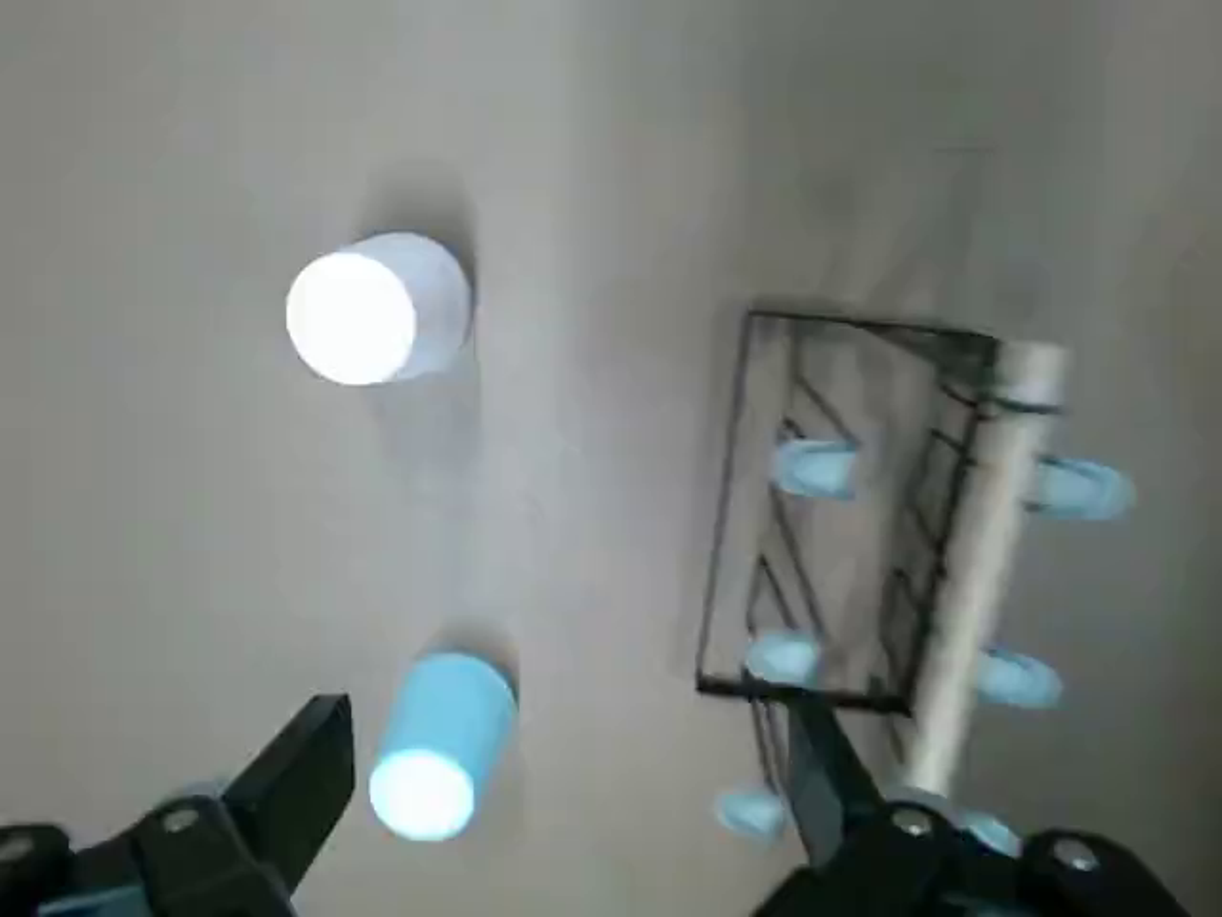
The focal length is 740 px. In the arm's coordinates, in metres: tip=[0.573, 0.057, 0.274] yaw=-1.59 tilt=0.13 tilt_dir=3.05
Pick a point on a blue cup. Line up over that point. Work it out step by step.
Blue cup: pixel (445, 746)
Going straight down, the gripper lands at: (612, 434)
Gap right in the picture ≈ -0.085 m
Gap up in the picture ≈ -0.151 m
Picture right, in the arm's axes = (cos(yaw), sin(yaw)) = (cos(-1.59), sin(-1.59)) = (-0.019, -1.000)
Picture up, in the arm's axes = (-sin(yaw), cos(yaw)) = (1.000, -0.019)
Move = gap right × picture right + gap up × picture up = -0.085 × (-0.019, -1.000) + (-0.151) × (1.000, -0.019) = (-0.149, 0.088) m
New position = tip + move = (0.573, 0.057) + (-0.149, 0.088) = (0.424, 0.145) m
Distance to move = √((-0.149)² + 0.088²) = 0.173 m
Lined up before moving (within 0.02 m)? 0.173 ≥ 0.02, so no
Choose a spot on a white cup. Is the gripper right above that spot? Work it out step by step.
White cup: pixel (375, 310)
Going straight down, the gripper lands at: (612, 434)
Gap right in the picture ≈ -0.101 m
Gap up in the picture ≈ 0.073 m
Picture right, in the arm's axes = (cos(yaw), sin(yaw)) = (cos(-1.59), sin(-1.59)) = (-0.019, -1.000)
Picture up, in the arm's axes = (-sin(yaw), cos(yaw)) = (1.000, -0.019)
Move = gap right × picture right + gap up × picture up = -0.101 × (-0.019, -1.000) + 0.073 × (1.000, -0.019) = (0.075, 0.100) m
New position = tip + move = (0.573, 0.057) + (0.075, 0.100) = (0.648, 0.157) m
Distance to move = √(0.075² + 0.100²) = 0.125 m
Lined up (within 0.02 m)? 0.125 ≥ 0.02, so no
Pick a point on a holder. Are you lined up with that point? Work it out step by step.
Holder: pixel (900, 518)
Going straight down, the gripper lands at: (612, 434)
Gap right in the picture ≈ 0.167 m
Gap up in the picture ≈ -0.050 m
Picture right, in the arm's axes = (cos(yaw), sin(yaw)) = (cos(-1.59), sin(-1.59)) = (-0.019, -1.000)
Picture up, in the arm's axes = (-sin(yaw), cos(yaw)) = (1.000, -0.019)
Move = gap right × picture right + gap up × picture up = 0.167 × (-0.019, -1.000) + (-0.050) × (1.000, -0.019) = (-0.053, -0.166) m
New position = tip + move = (0.573, 0.057) + (-0.053, -0.166) = (0.520, -0.109) m
Distance to move = √((-0.053)² + (-0.166)²) = 0.174 m
Lined up (within 0.02 m)? 0.174 ≥ 0.02, so no
